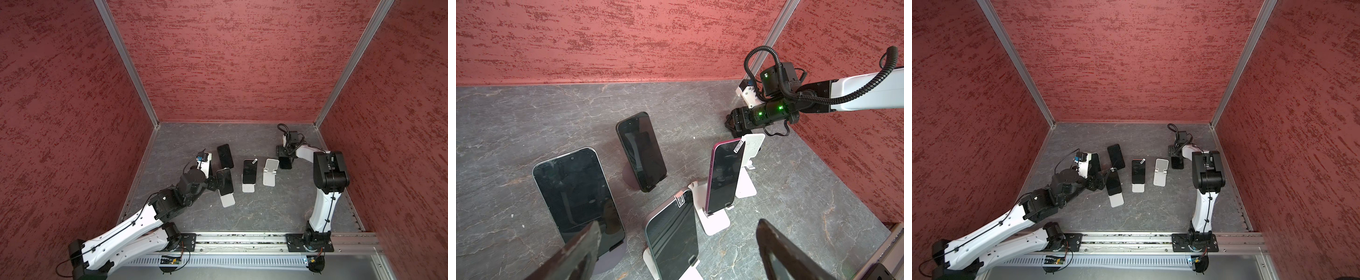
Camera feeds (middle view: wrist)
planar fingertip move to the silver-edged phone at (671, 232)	left 6 mm; down 100 mm
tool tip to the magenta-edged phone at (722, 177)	215 mm
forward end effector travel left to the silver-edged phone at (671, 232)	67 mm
